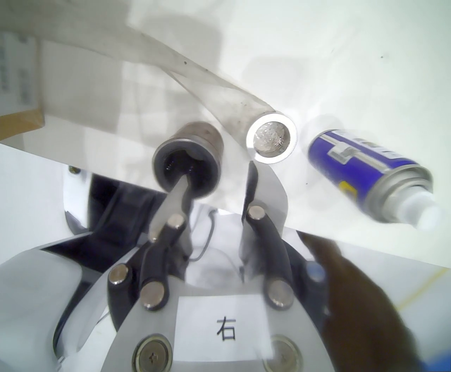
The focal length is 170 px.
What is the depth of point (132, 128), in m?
0.18
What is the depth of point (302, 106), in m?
0.16
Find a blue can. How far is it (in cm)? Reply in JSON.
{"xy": [367, 171], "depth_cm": 10.6}
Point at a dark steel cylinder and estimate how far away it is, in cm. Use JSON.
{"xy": [201, 136], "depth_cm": 13.3}
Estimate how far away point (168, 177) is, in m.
0.14
